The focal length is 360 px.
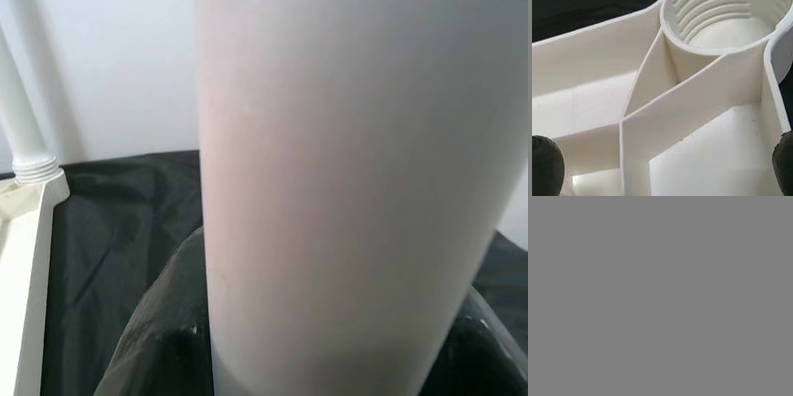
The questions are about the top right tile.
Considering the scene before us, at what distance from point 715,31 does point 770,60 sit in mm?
36

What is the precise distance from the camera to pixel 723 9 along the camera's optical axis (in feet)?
0.511

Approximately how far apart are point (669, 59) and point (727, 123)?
0.113ft

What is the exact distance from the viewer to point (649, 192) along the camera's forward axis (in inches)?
5.32

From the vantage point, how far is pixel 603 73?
0.175 metres

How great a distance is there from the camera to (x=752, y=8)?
0.494ft

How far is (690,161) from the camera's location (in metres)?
0.139

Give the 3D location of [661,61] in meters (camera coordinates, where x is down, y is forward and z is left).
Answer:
(-0.015, 0.147, 0.001)

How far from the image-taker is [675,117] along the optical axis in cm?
13.5

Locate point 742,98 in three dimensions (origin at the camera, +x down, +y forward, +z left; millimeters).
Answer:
(0, 135, -29)

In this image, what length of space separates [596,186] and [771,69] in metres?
0.081

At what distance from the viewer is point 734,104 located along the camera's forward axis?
0.447ft

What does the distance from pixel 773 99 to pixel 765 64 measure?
0.013m

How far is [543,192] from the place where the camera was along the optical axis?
0.269 feet

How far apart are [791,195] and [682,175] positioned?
53 mm

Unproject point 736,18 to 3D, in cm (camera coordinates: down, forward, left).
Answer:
(-3.3, 15.4, -3.0)

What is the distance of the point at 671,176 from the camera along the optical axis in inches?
5.39
